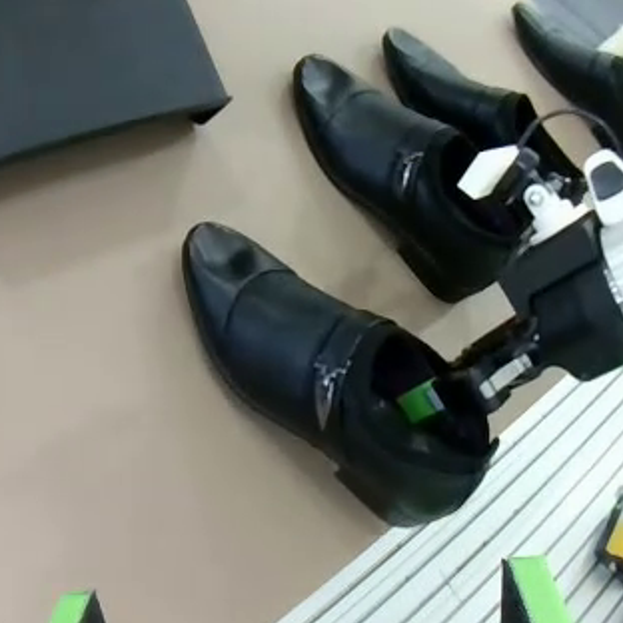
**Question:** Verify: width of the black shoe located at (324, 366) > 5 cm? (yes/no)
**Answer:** Yes

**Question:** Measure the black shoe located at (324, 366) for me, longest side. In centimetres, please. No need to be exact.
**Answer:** 27 cm

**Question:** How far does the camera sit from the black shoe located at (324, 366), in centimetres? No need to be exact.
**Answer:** 46 cm

